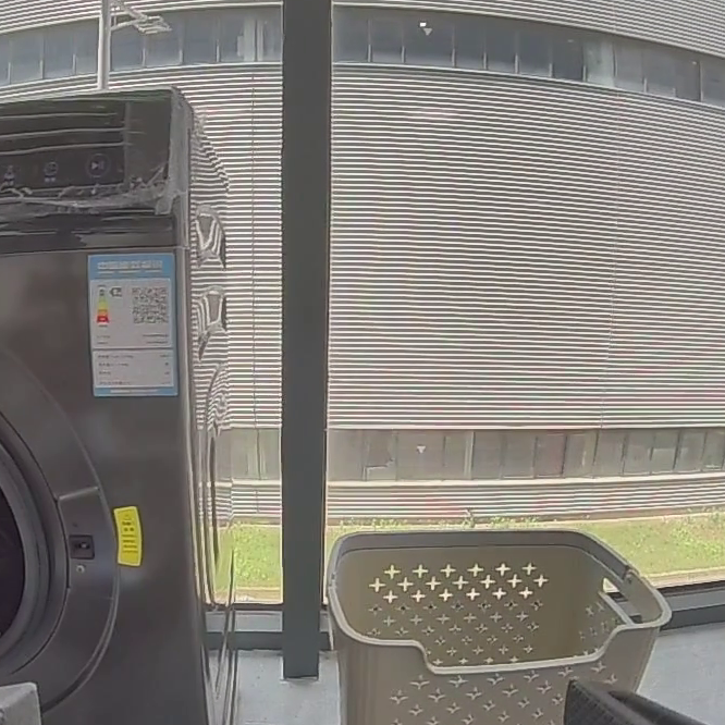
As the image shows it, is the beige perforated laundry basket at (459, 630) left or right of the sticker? right
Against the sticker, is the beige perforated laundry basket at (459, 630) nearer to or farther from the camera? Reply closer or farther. farther
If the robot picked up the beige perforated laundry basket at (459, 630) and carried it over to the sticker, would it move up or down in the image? up
